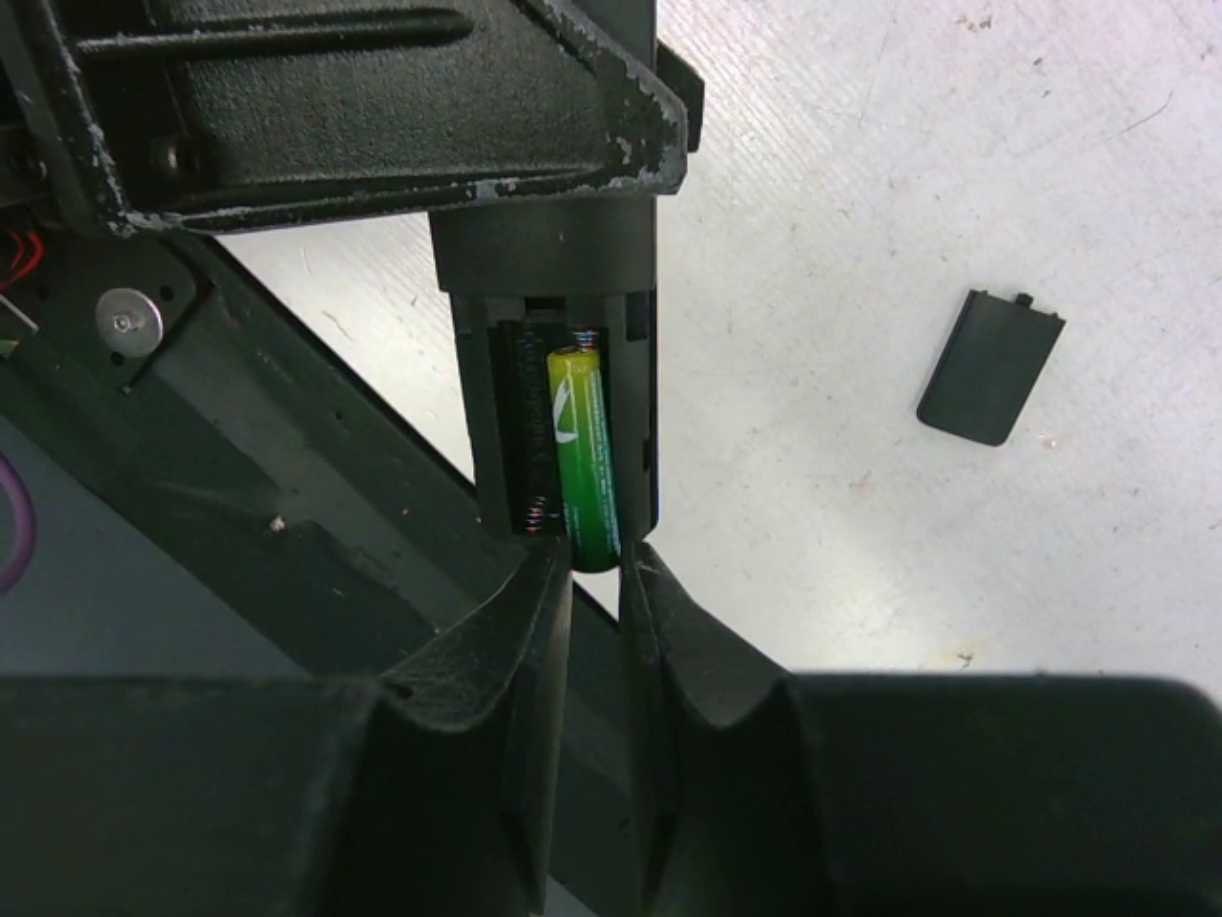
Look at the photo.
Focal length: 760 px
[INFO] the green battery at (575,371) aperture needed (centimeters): 1.0
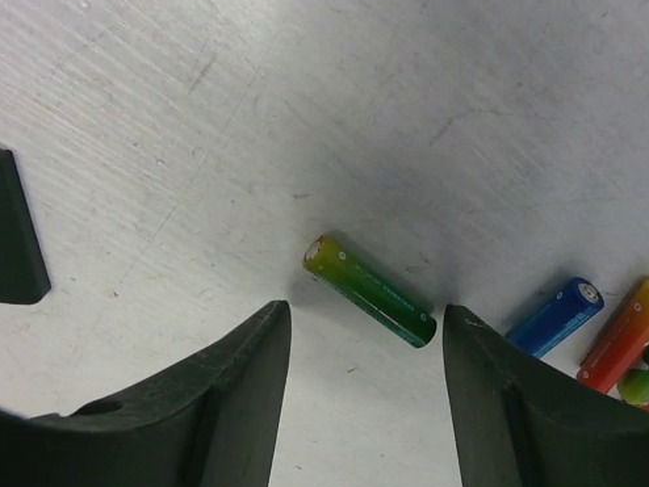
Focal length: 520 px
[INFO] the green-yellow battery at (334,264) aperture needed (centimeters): 1.1
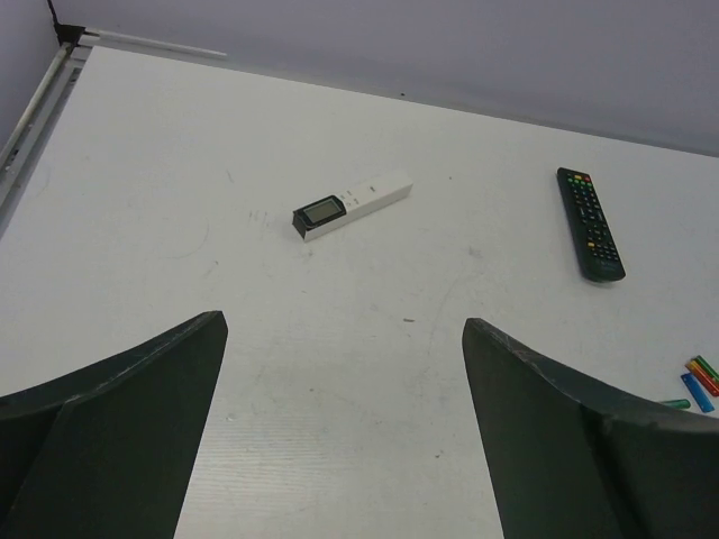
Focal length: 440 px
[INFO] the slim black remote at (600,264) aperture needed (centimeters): 4.7
